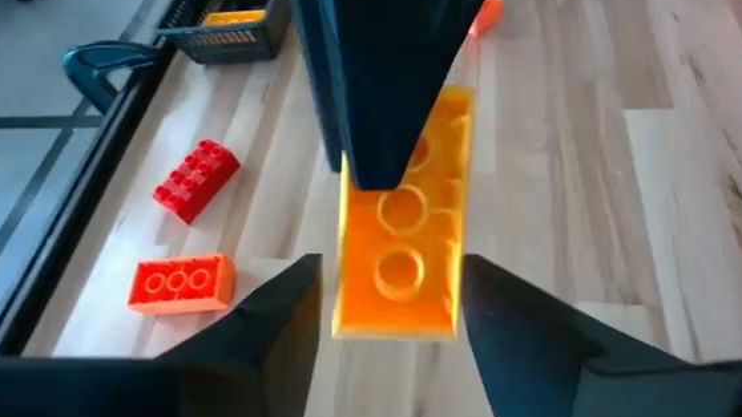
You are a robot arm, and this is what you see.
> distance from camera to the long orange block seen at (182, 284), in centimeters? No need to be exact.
28cm
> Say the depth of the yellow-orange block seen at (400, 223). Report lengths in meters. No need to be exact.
0.10m
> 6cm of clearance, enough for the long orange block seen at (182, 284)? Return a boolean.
True
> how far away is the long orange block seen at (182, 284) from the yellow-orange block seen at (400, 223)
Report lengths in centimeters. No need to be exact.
22cm
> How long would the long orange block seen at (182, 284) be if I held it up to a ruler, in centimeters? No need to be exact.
7cm
